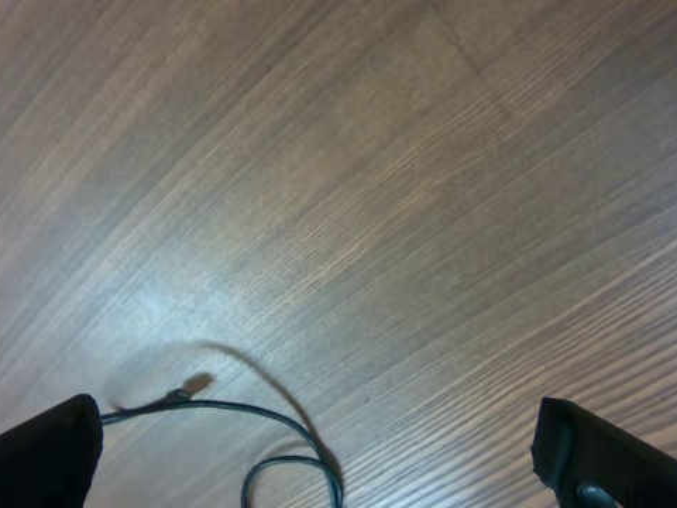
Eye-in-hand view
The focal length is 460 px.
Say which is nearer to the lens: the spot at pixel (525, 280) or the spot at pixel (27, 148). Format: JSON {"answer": "spot at pixel (525, 280)"}
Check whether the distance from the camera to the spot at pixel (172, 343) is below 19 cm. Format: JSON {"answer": false}
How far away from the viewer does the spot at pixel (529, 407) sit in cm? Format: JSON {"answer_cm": 33.9}
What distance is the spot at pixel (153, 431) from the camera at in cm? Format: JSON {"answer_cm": 41.7}
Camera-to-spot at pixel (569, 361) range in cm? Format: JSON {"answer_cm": 32.8}
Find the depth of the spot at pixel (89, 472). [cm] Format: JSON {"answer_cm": 8.9}
